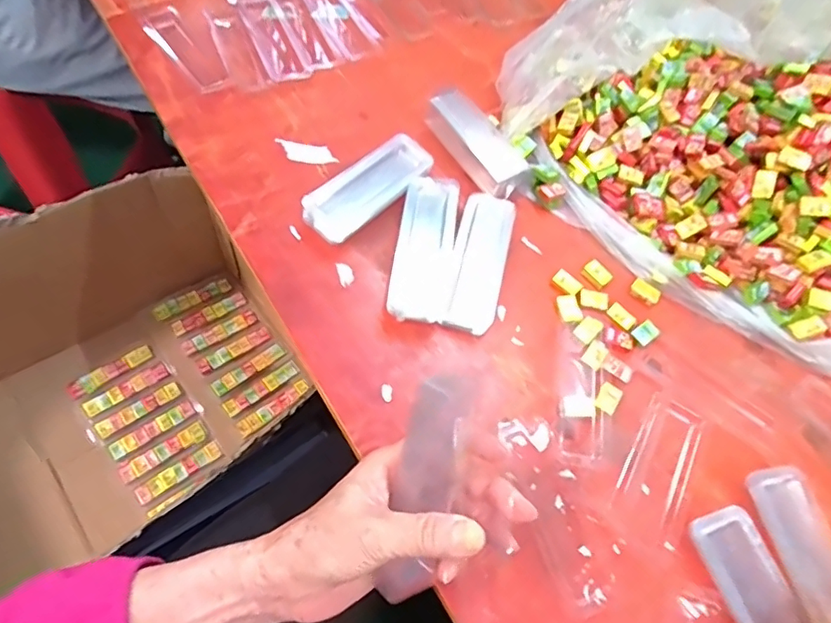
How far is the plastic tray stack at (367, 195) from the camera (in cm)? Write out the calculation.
Edges: (312, 228), (419, 145)
Physical span: about 12.7 cm
Span in pixels = sqrt((419 - 312)^2 + (228 - 145)^2) = 135 px
Focal length: about 550 px
Distance = focal length * physical span / span in pixels = 550 * 12.7 / 135 = 51.7 cm
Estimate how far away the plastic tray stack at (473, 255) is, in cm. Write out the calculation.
Edges: (491, 195), (464, 330)
Physical span: about 12.6 cm
Span in pixels = sqrt((491 - 464)^2 + (330 - 195)^2) = 138 px
Distance = focal length * physical span / span in pixels = 550 * 12.6 / 138 = 50.2 cm
